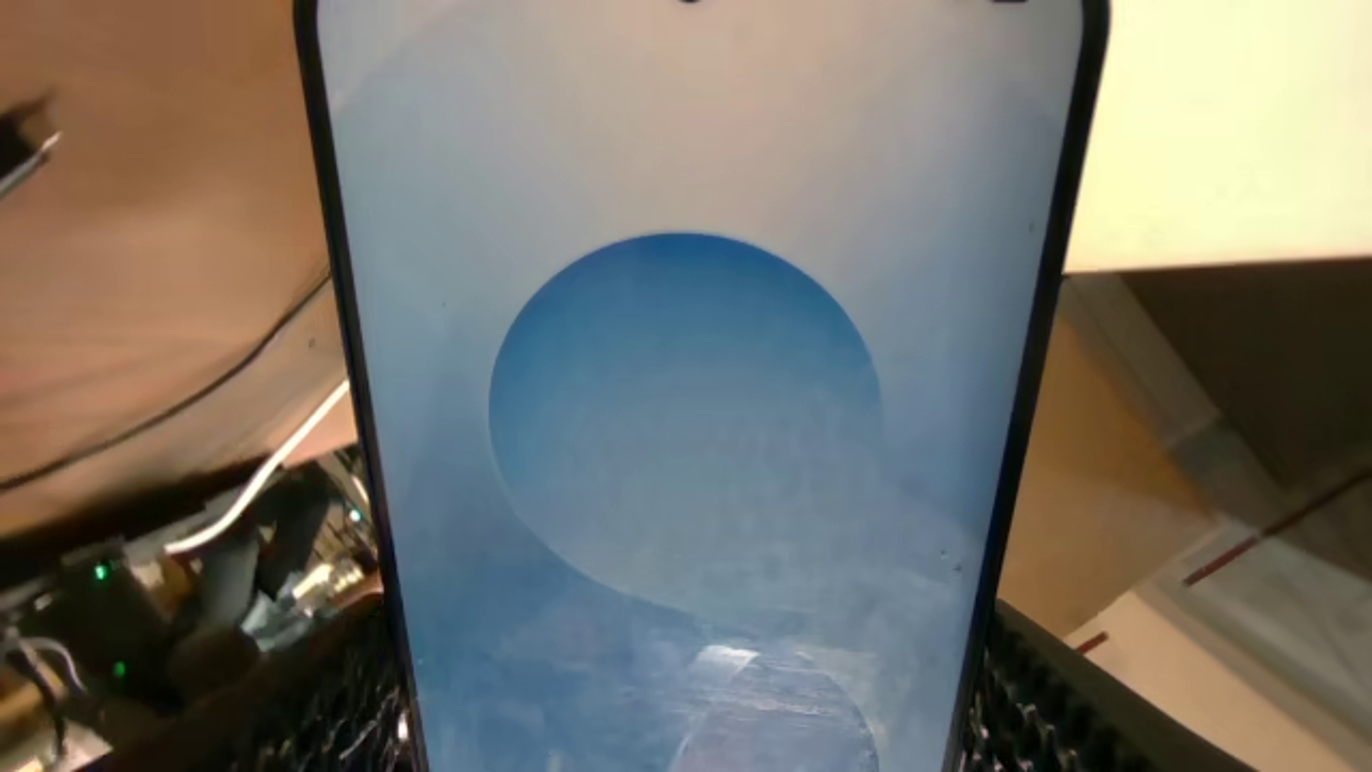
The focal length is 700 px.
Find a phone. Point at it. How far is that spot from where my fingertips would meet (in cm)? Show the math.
Where the fingertips would meet: at (684, 633), depth ≈ 9.5 cm
Phone: at (697, 213), depth ≈ 6.7 cm
Ahead = object depth - fingertip depth = 6.7 - 9.5 = -2.8 cm
Right of the fingertips ≈ 0.2 cm
Down from the fingertips ≈ -5.0 cm
Distance = √(ahead² + right² + down²) = √((-2.8)² + 0.2² + (-5.0)²) = 5.7 cm
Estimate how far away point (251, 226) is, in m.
0.294
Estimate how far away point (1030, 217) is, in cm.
6.7
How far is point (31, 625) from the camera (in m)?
0.429
